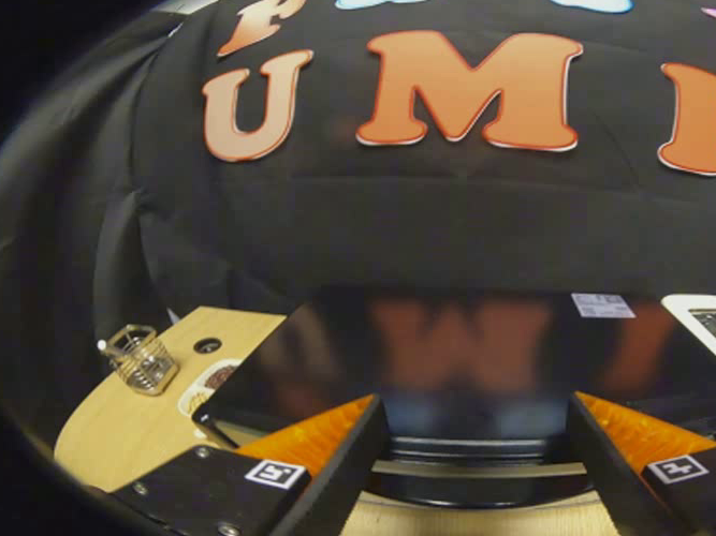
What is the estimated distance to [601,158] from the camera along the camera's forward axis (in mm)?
431

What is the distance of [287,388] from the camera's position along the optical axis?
0.659 ft

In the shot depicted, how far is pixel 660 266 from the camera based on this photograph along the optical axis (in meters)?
0.449

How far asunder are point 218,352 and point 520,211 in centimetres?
59.7

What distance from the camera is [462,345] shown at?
0.232 m

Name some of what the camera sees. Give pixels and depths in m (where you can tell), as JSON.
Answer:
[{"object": "food plate", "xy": [209, 389]}, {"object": "glass", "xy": [140, 359]}, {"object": "toaster oven", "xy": [467, 367], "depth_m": 0.205}]

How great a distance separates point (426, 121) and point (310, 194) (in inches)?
9.73

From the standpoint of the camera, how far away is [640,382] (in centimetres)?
15.3

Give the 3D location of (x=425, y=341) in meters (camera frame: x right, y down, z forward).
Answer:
(0.047, 0.061, 0.244)

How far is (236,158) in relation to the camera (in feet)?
2.147

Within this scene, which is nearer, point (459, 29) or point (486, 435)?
point (486, 435)

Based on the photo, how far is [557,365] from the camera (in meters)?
0.191

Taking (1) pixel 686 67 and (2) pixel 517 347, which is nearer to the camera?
(2) pixel 517 347

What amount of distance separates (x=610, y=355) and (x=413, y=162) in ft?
1.478

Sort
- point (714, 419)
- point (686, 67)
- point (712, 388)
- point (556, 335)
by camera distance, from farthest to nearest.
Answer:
point (686, 67)
point (556, 335)
point (712, 388)
point (714, 419)

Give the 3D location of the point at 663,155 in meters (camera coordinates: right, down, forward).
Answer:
(0.475, -0.231, 0.384)

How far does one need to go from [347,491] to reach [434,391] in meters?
0.107

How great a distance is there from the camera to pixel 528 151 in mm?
471
